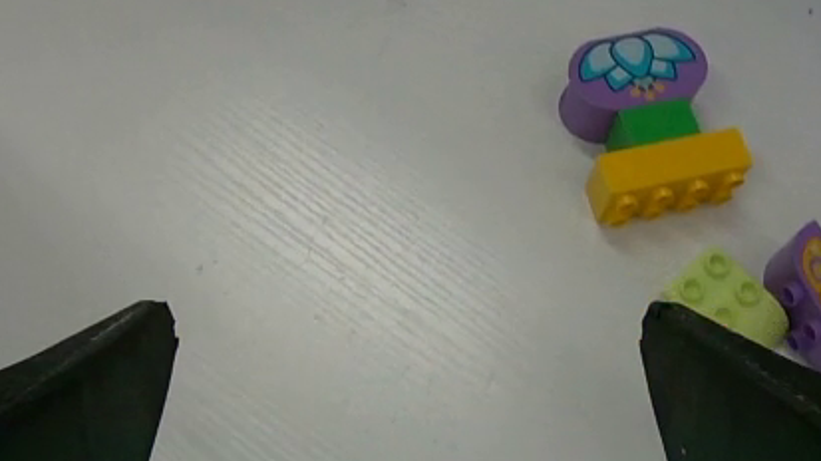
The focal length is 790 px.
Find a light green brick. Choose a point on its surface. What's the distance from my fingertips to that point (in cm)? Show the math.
Where the fingertips would meet: at (402, 319), depth ≈ 14.9 cm
Light green brick: at (728, 295), depth ≈ 31.7 cm
Forward = object depth − fingertip depth = 31.7 − 14.9 = 16.8 cm
Right of the fingertips ≈ 13.2 cm
Down from the fingertips ≈ 1.4 cm
Straight-line distance = √(forward² + right² + down²) = √(16.8² + 13.2² + 1.4²) = 21.4 cm
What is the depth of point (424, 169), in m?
0.368
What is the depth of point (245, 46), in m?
0.402
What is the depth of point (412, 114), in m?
0.380
